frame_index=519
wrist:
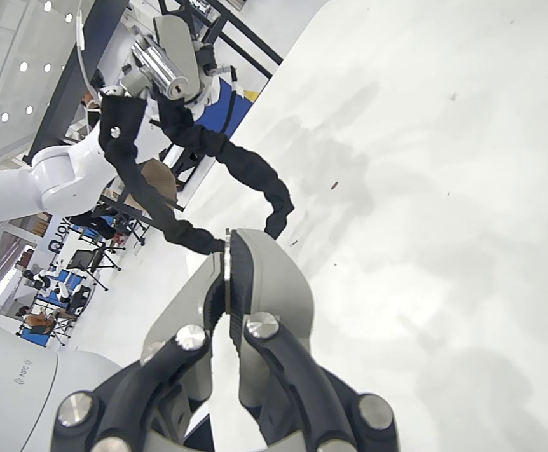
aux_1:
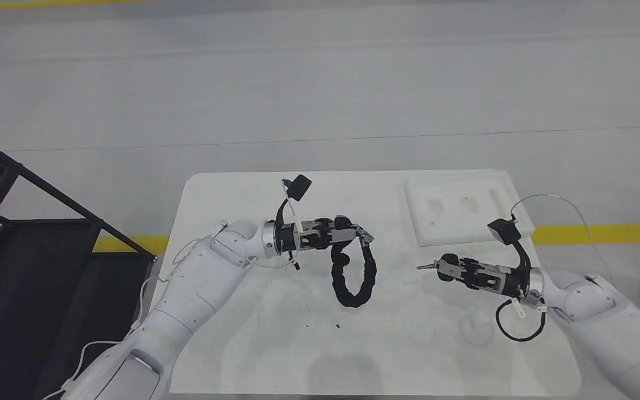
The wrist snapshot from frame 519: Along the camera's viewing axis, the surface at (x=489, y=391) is 168 millimetres out.
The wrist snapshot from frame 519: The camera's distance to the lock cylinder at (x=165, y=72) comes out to 216 millimetres.
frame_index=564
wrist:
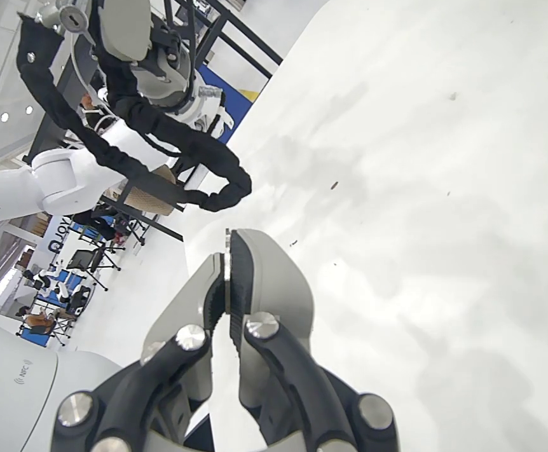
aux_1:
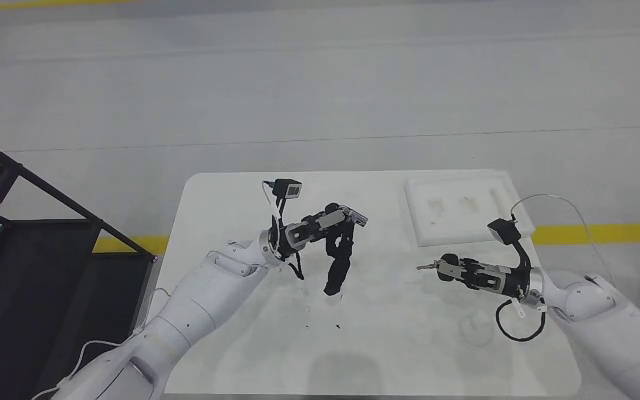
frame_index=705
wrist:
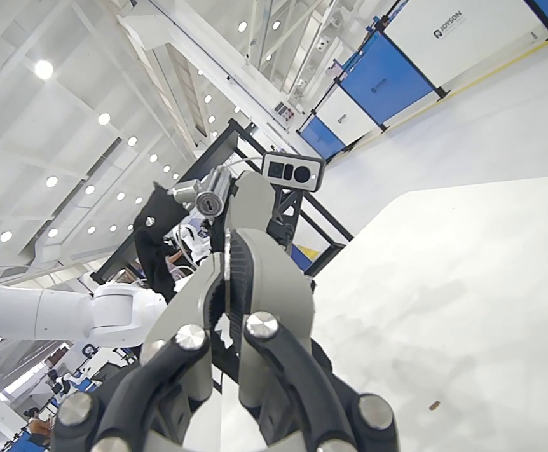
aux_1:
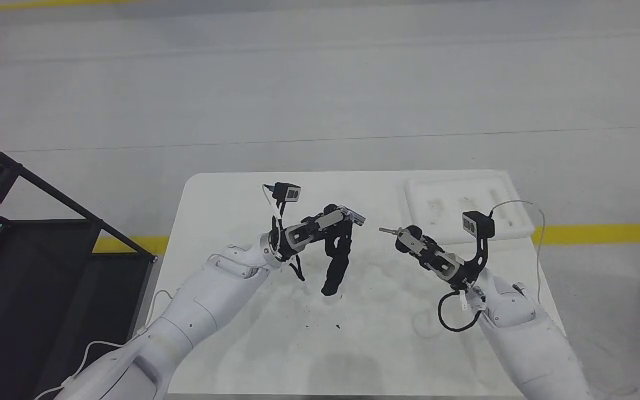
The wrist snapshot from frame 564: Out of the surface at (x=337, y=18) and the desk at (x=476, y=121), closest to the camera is the desk at (x=476, y=121).
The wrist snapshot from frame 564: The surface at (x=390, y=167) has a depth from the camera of 316 millimetres.
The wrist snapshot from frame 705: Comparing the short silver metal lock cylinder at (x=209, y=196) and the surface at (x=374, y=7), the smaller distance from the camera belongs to the short silver metal lock cylinder at (x=209, y=196).
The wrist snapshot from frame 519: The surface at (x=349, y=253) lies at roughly 300 millimetres from the camera.
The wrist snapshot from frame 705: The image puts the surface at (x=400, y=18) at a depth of 3733 millimetres.
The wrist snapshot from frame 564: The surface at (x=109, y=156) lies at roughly 269 millimetres from the camera.
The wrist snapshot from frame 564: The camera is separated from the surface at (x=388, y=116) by 356 millimetres.
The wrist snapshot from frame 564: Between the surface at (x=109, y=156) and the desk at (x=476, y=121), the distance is 320 millimetres.
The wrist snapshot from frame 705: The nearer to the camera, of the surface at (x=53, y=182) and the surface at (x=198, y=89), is the surface at (x=53, y=182).
